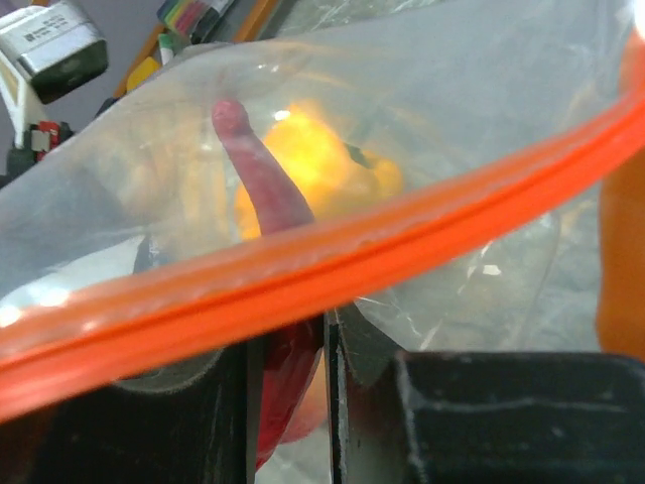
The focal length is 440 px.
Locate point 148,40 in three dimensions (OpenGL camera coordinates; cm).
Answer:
(-20.5, 23.7, -50.7)

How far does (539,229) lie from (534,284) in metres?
0.030

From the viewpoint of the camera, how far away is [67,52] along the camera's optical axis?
0.649 ft

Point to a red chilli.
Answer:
(257, 171)

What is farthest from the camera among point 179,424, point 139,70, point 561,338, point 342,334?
point 139,70

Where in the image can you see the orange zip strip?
(443, 227)

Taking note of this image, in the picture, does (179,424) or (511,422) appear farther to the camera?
(179,424)

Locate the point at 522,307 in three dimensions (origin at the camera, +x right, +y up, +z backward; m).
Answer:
(0.100, -0.032, -0.220)

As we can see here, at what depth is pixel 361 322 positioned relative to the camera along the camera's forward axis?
10.5cm

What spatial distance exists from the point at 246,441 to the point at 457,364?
8.6 centimetres

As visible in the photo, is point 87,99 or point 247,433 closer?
point 247,433

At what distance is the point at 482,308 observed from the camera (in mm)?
230

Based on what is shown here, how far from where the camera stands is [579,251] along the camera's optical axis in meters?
0.214

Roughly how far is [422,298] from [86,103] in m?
0.446

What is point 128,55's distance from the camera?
50.2 cm

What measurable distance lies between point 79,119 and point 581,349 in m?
0.522

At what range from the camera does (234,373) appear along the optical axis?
3.51 inches

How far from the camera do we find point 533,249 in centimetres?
22.6

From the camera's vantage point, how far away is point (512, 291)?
0.737 ft
